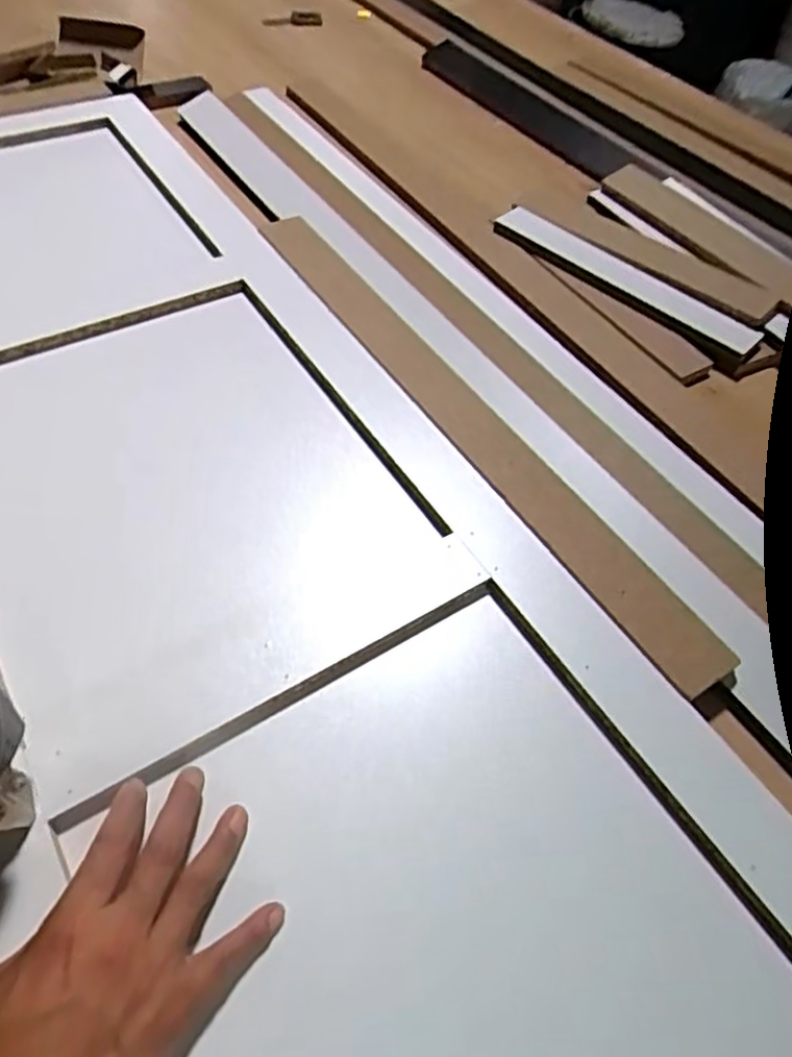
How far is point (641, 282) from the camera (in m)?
0.704
